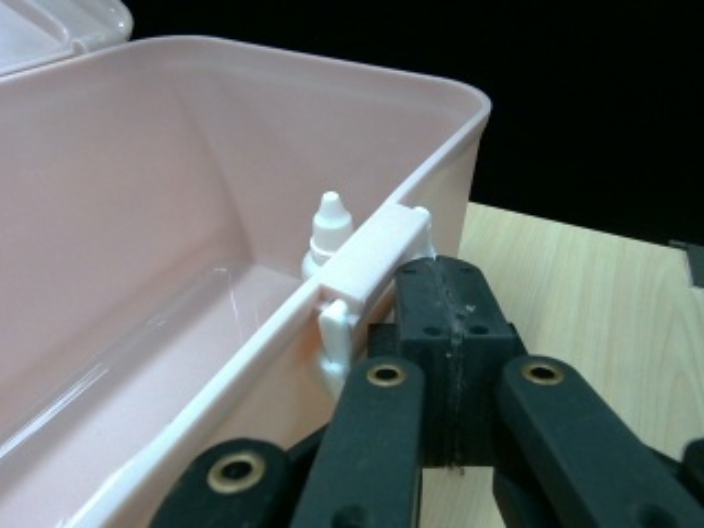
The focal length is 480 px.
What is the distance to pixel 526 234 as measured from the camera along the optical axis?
12.40 inches

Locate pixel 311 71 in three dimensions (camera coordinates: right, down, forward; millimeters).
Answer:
(-16, -80, 199)

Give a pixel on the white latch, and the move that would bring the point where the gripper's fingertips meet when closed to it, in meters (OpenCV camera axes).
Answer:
(375, 258), offset (-0.016, -0.007, -0.027)

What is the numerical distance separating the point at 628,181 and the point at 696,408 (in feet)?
1.989

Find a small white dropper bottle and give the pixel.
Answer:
(328, 229)

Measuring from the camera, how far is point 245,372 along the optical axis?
0.229 feet

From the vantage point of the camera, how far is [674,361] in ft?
0.745

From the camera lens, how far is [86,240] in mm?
221

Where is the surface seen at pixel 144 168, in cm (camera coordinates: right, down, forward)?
(-9.8, -4.6, 23.6)

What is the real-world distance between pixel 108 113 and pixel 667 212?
0.780m

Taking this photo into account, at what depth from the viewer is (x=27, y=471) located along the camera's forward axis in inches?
7.46

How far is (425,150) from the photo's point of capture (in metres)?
0.192

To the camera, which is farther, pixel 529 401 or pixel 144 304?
pixel 144 304

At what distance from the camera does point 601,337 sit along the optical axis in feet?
0.790

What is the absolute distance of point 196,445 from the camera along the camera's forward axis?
0.218ft

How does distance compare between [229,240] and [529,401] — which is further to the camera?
[229,240]

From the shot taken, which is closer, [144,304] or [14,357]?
[14,357]

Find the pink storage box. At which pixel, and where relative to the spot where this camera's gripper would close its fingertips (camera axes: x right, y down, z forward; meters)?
(148, 221), offset (-0.121, -0.028, 0.134)

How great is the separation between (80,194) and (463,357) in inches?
7.79

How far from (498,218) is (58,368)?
0.269 metres
